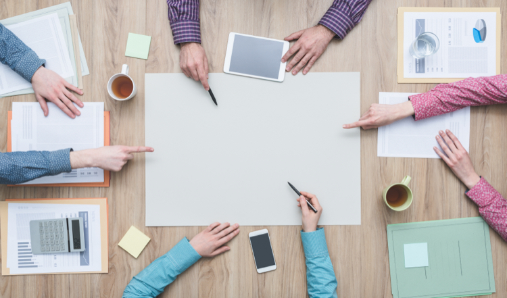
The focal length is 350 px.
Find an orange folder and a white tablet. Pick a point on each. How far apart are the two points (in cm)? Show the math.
Orange folder: at (69, 185), depth: about 111.8 cm
White tablet: at (255, 57), depth: about 111.5 cm
Gap in the image plane: about 72.7 cm
Depth gap = 111.8 - 111.5 = 0.3 cm
Total distance = sqrt(gap in the image plane^2 + depth gap^2) = sqrt(72.7^2 + 0.3^2) = 72.7 cm
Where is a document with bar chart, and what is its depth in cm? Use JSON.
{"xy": [52, 260], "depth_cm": 112.1}
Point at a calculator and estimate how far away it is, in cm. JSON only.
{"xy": [57, 236], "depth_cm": 111.1}
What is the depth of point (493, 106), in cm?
112.7
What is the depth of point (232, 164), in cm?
111.5
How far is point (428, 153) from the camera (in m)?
1.122
